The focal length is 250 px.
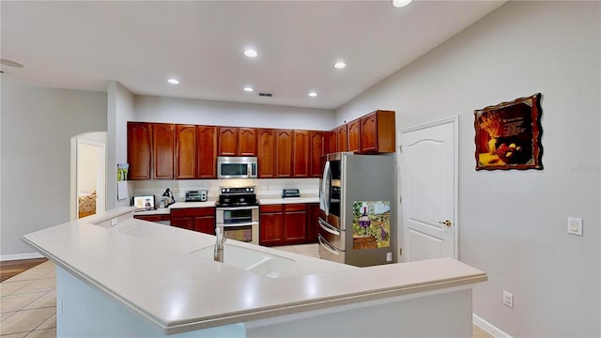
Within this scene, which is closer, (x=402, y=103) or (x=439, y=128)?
(x=439, y=128)

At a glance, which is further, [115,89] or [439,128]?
[115,89]

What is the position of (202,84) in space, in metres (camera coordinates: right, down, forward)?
(-1.55, -1.35, 3.94)

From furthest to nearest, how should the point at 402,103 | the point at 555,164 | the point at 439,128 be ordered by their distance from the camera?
the point at 402,103
the point at 439,128
the point at 555,164

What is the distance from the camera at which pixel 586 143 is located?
1615mm

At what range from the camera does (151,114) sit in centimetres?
458

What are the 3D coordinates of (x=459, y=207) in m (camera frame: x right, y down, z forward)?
(1.62, 0.40, 2.53)

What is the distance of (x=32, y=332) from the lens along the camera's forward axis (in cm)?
227

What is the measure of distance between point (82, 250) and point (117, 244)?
0.16 m

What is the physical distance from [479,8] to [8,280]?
6.28 metres

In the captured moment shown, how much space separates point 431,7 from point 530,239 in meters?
2.04

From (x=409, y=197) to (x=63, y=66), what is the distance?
4.86 metres

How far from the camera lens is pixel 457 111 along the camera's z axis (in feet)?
8.34

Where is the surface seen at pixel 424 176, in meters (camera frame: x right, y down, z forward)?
(1.49, 0.10, 2.98)

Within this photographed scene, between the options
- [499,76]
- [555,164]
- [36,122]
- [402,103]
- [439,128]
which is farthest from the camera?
[36,122]

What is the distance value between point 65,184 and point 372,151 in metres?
5.11

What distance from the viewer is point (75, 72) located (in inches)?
137

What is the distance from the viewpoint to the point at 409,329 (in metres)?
1.02

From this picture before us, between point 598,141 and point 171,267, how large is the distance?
2538 millimetres

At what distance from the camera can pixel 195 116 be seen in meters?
4.80

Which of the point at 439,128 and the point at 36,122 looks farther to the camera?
the point at 36,122

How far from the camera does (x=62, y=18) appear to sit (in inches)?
88.4

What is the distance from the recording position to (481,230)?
2.31 meters
